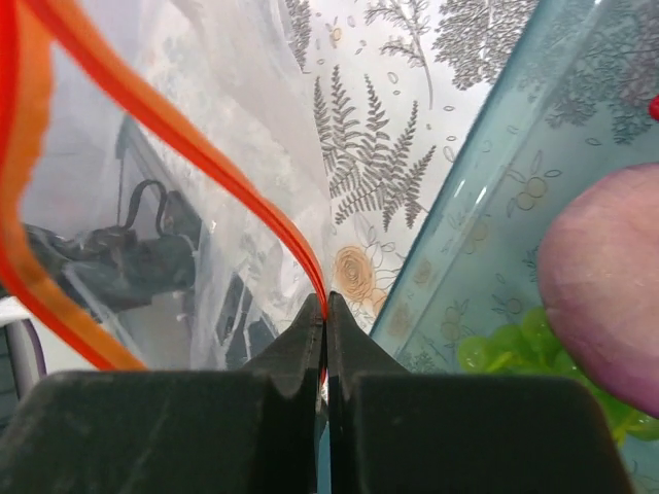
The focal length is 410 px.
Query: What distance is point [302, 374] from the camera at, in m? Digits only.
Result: 0.076
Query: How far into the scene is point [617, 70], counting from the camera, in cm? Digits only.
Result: 15.5
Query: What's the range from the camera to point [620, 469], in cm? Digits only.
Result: 2.9
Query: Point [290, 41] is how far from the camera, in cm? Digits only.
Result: 29.8
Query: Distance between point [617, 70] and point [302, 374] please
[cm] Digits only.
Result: 16.8
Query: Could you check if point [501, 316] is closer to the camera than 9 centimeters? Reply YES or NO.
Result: NO
